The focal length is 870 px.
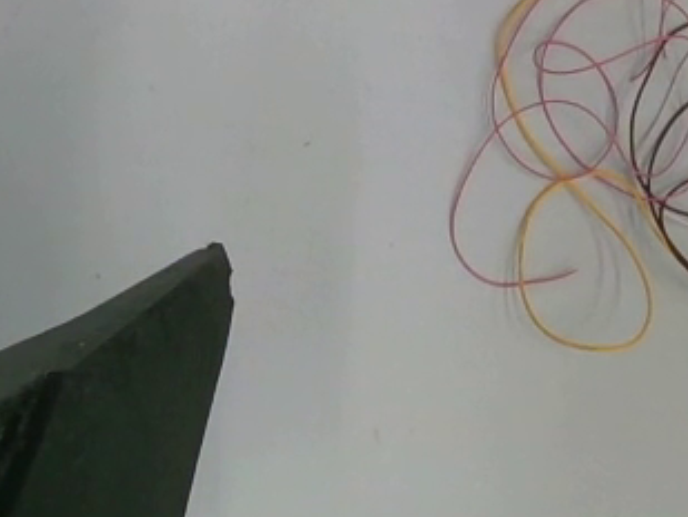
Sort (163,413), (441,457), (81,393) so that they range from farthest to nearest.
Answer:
(441,457), (163,413), (81,393)

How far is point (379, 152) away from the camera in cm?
38.4

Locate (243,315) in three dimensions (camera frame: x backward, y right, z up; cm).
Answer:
(-36.6, -3.9, -2.2)

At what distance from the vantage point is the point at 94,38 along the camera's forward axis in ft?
1.183

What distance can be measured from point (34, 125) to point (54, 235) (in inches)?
1.70

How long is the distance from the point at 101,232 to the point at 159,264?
2.5cm

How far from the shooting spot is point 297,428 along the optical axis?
1.206 ft

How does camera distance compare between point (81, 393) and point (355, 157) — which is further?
point (355, 157)

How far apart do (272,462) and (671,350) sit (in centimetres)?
19.3

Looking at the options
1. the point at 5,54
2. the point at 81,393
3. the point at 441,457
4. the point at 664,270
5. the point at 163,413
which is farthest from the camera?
the point at 664,270

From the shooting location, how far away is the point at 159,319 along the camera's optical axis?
12.3cm

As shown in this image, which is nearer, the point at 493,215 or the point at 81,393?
the point at 81,393

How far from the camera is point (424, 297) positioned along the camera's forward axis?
15.10 inches

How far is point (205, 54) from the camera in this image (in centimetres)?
37.0

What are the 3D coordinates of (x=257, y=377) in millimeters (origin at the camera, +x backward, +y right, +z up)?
(-366, -33, -47)

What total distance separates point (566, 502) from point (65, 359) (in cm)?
33.1

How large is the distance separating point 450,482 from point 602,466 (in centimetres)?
7.4

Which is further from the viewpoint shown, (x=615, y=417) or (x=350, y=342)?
(x=615, y=417)

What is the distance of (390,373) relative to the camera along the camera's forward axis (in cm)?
37.8

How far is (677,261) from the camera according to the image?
413 millimetres

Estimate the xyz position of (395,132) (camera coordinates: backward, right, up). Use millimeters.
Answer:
(-386, 23, 56)

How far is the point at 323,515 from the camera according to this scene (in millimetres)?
367

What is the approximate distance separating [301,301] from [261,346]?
2.4 cm
